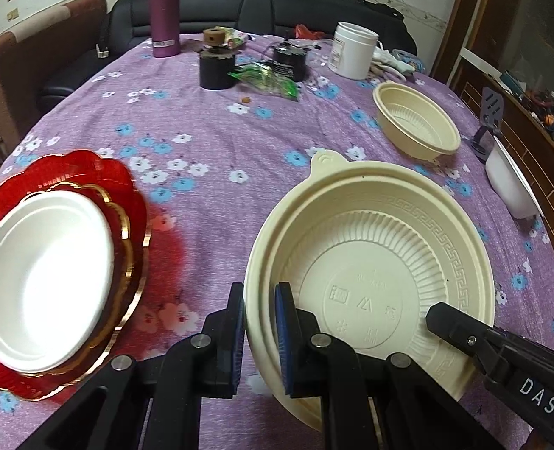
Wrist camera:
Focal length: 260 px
Input: depth from camera for the purple floral counter at <204, 148>
Roughly is fine. Not visible? Then just say "n/a".
Output: ~266 mm
Input: How far off is the spot at pixel <205, 364> from whoever took this picture? Roughly is fine.
Output: ~72 mm
Input: Where in the image do you see a large cream bowl, and how far from the camera (in millimetres)? Not visible? Then just say "n/a".
Output: <370, 258>, 160 mm
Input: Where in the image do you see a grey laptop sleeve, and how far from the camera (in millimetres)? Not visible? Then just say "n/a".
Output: n/a
